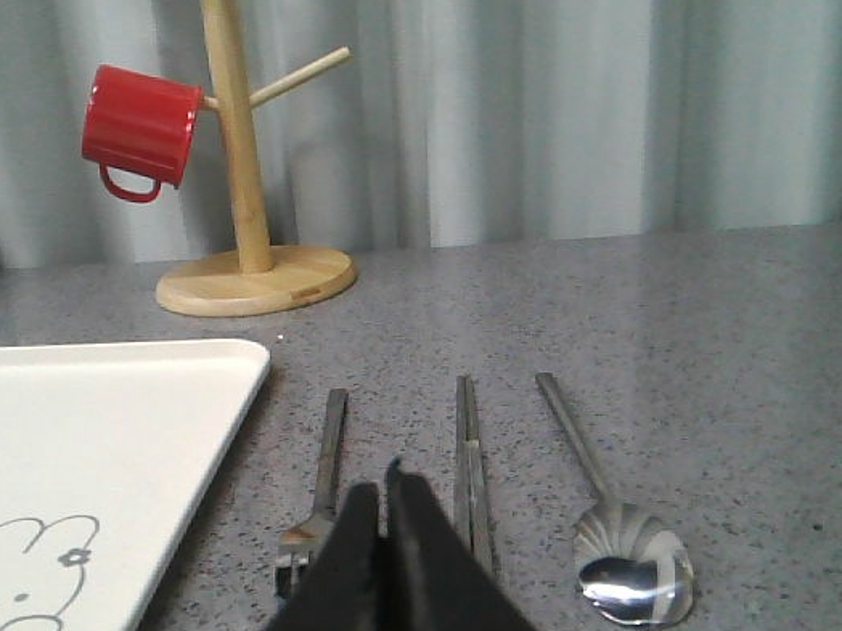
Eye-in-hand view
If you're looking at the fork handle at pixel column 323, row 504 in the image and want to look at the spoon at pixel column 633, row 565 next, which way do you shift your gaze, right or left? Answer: right
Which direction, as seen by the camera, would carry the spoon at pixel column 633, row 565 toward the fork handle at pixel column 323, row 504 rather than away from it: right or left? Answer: left
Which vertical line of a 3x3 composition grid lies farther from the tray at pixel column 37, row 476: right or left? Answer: right
